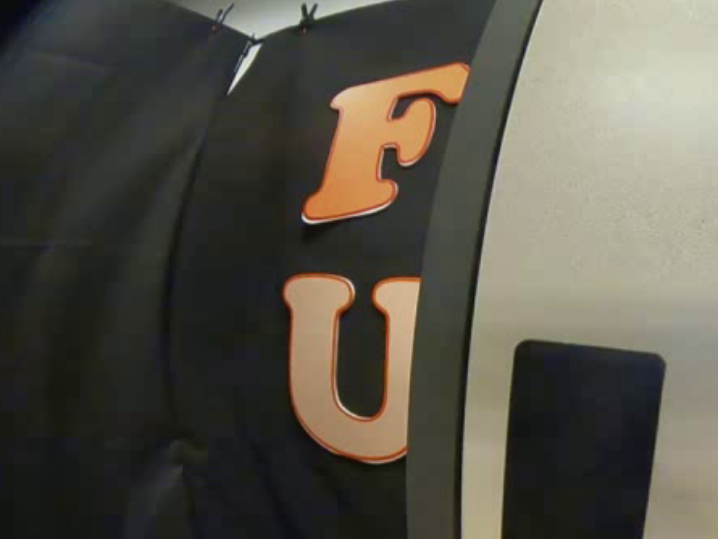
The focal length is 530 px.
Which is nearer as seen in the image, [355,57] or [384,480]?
[384,480]

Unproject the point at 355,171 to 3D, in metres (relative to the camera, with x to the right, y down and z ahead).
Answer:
(-0.017, -0.175, 0.847)

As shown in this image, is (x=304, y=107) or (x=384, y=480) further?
(x=304, y=107)

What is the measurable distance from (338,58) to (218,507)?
37.06 inches

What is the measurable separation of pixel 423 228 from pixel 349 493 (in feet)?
1.439

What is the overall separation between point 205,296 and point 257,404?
0.244m

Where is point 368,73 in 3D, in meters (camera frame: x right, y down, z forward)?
(-0.029, -0.408, 0.929)

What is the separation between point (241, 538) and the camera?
0.824 meters

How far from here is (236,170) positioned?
100.7 centimetres

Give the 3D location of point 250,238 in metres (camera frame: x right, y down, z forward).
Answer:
(-0.198, -0.070, 0.933)

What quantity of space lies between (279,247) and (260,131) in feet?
1.010

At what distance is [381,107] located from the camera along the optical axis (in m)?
0.872

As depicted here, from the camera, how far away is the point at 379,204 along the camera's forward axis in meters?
0.796

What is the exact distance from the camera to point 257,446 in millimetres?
834

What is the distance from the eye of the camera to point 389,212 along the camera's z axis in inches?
30.74

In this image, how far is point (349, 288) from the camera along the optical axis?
781 mm

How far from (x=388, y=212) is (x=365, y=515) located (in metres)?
0.495

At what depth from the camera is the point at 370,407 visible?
28.21 inches

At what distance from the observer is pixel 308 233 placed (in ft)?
2.827

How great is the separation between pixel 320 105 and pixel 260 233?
0.918 ft
